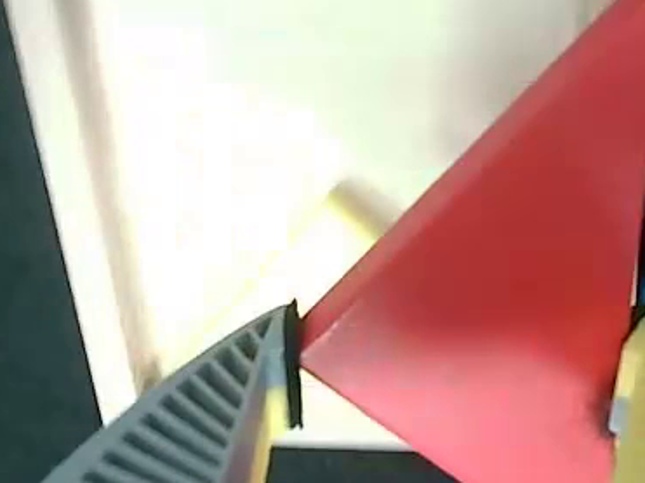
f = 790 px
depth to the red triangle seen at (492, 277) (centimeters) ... 11.0
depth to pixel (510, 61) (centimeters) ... 15.0
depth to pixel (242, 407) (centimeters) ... 10.4
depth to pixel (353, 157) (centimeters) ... 16.4
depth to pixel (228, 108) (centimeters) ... 16.5
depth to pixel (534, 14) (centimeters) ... 14.6
